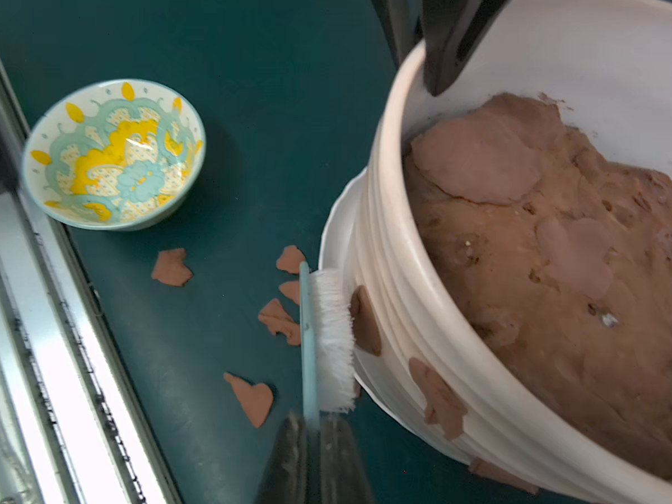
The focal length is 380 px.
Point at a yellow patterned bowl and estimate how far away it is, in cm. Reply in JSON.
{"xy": [116, 146], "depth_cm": 33.1}
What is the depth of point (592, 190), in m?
0.204
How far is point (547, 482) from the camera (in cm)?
12.0
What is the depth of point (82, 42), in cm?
39.9
